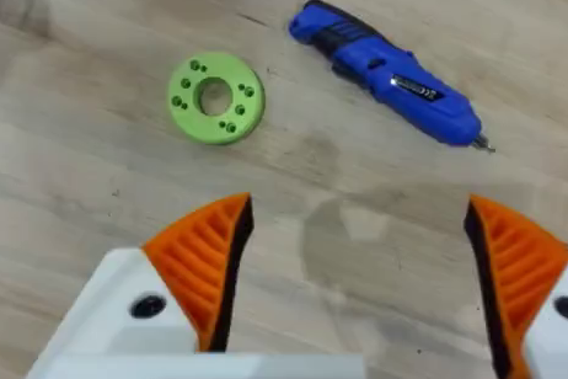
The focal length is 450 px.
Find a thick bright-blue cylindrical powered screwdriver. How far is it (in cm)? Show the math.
Pixel: (387, 73)
Edge pixels: (298, 11), (486, 140)
Apparent size = √((486 - 298)² + (140 - 11)²) = 228 px
Actual size ≈ 21.8 cm
Depth = focal length × actual size / apparent size = 450 × 21.8 / 228 = 43.0 cm
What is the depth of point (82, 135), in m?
0.440
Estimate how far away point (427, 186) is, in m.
0.444
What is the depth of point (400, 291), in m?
0.441
